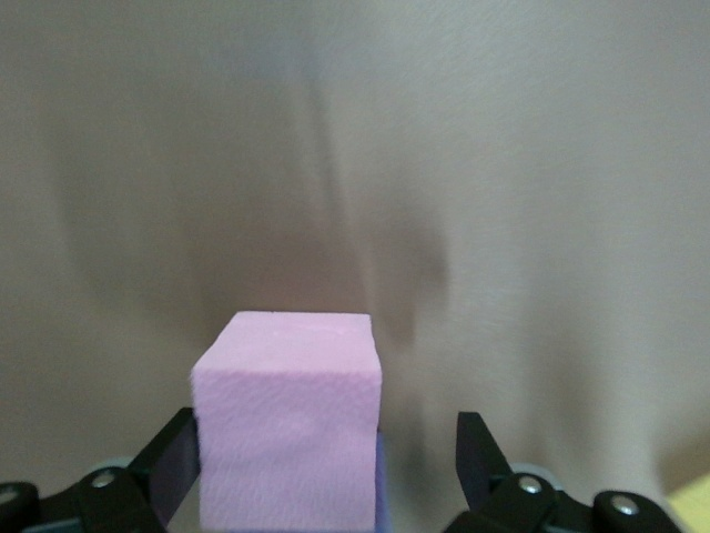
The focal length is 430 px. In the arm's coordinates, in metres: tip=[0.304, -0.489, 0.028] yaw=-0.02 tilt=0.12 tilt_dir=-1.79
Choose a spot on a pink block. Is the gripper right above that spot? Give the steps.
Pink block: pixel (286, 383)
Spot straight below the gripper: (331, 433)
Gap right in the image ≈ -0.012 m
Gap up in the image ≈ 0.032 m
Image right, in the arm's axes = (cos(yaw), sin(yaw)) = (cos(-0.02), sin(-0.02)) = (1.000, -0.020)
Image up, in the arm's axes = (-sin(yaw), cos(yaw)) = (0.020, 1.000)
Move = gap right × image right + gap up × image up = -0.012 × (1.000, -0.020) + 0.032 × (0.020, 1.000) = (-0.011, 0.032) m
Target = tip + move = (0.304, -0.489) + (-0.011, 0.032) = (0.293, -0.457) m
Length of the move = √((-0.011)² + 0.032²) = 0.034 m
Lined up (within 0.02 m)? 0.034 ≥ 0.02, so no
